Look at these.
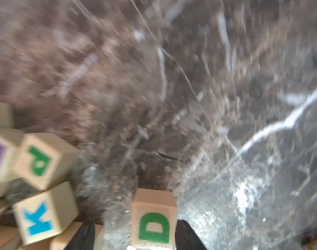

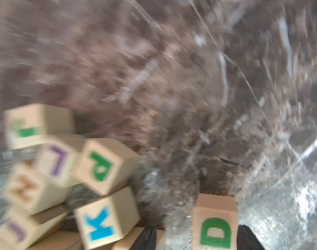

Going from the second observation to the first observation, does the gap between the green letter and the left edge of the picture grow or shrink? shrink
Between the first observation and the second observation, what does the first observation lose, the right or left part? left
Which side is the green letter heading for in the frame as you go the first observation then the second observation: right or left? right
